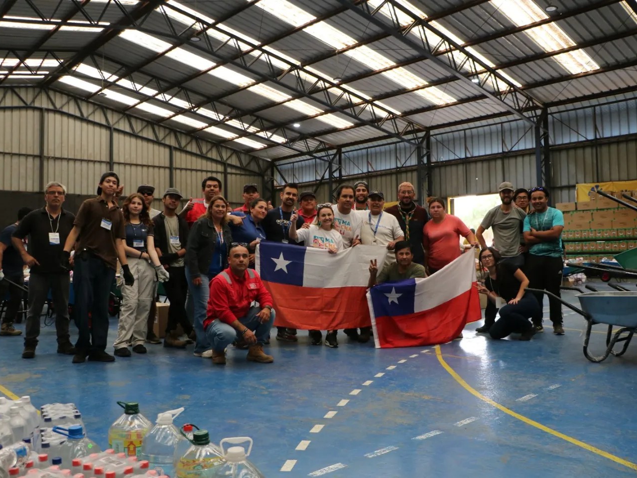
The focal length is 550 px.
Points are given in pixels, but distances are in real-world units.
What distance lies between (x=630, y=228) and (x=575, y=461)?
658 inches

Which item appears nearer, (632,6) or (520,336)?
(520,336)

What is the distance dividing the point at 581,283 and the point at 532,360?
41.8 ft

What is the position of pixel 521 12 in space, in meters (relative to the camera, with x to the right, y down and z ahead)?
(5.02, -5.60, 13.54)

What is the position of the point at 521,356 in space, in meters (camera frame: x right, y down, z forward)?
(2.11, 1.22, 5.69)

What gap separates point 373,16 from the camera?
1350cm

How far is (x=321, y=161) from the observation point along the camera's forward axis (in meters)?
28.2

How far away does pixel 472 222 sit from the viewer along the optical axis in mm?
23415

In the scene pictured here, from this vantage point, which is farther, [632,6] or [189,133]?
[189,133]

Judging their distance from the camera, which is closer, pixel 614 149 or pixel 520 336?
pixel 520 336

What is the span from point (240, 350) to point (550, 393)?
3.35 m

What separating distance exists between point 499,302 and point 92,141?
22263 mm

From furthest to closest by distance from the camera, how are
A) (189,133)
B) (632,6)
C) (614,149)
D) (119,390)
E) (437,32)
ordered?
(189,133) → (614,149) → (437,32) → (632,6) → (119,390)

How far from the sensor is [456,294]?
6.67 metres

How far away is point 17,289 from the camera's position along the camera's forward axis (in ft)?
26.9

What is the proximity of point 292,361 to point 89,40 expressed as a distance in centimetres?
1713

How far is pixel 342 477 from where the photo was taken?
260cm

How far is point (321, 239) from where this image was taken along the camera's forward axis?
22.2 ft

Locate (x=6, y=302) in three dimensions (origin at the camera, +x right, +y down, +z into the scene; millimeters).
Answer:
(-5469, 1119, 9561)

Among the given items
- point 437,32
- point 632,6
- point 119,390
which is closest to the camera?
point 119,390

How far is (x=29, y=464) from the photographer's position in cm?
172

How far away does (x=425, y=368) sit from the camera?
16.9 ft

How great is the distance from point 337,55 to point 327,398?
1476 cm
